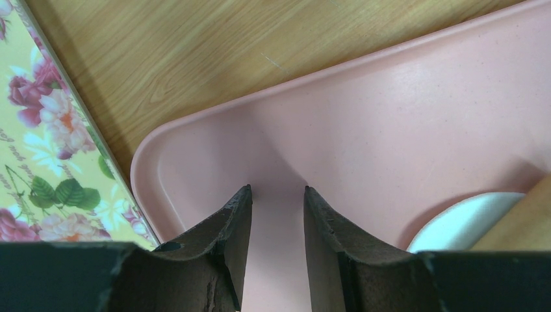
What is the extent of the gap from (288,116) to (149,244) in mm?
112

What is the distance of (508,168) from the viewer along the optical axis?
146 millimetres

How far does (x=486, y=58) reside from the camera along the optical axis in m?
0.13

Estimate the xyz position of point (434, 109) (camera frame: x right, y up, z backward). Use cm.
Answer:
(7.4, 2.4, -13.5)

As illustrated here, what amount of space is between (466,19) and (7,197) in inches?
9.79

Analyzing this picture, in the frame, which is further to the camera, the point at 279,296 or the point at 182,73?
the point at 279,296

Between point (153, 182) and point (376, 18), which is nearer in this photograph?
point (376, 18)

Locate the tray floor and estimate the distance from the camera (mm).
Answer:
[390,117], 137 mm

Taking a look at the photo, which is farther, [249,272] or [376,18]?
[249,272]

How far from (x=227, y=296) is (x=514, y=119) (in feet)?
0.51

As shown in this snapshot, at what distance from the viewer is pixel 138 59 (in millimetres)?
130

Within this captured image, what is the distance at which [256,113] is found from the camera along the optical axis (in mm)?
137

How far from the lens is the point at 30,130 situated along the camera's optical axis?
0.14 meters

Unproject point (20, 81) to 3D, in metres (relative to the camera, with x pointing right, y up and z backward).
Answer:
(-0.124, 0.037, -0.132)

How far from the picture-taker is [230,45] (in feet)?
0.42

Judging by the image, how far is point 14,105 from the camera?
0.445 ft

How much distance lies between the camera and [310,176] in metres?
0.15

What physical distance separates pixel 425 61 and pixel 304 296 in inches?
5.94
